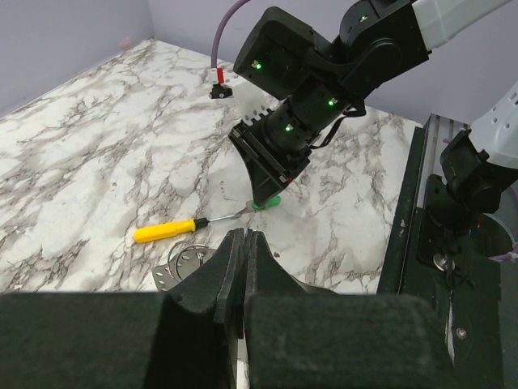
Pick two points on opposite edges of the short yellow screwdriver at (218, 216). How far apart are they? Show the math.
Physical size ≈ 21.8 cm
Opposite edges: (134, 238), (280, 201)
Apparent size = √((280 − 134)² + (238 − 201)²) = 151 px
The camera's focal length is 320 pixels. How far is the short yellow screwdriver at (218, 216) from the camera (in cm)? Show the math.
Distance from the camera = focal length × physical size / apparent size = 320 × 21.8 / 151 = 46.2 cm
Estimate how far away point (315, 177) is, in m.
0.547
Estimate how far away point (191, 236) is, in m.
0.445
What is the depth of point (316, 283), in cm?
41.6
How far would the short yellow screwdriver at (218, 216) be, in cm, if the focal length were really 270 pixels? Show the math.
Distance from the camera = focal length × physical size / apparent size = 270 × 21.8 / 151 = 39.0 cm
